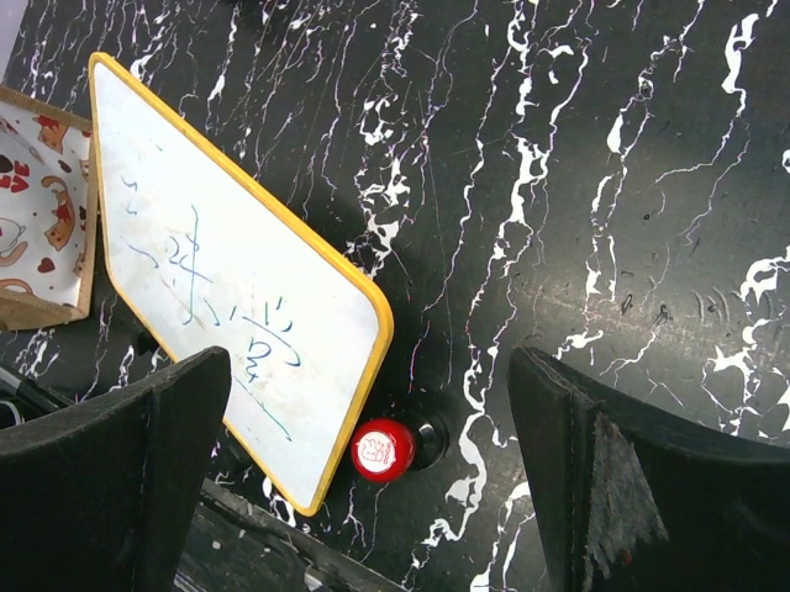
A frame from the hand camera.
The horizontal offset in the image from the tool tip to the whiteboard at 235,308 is 9.2 cm left.
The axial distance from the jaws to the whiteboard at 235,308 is 11.2 cm.
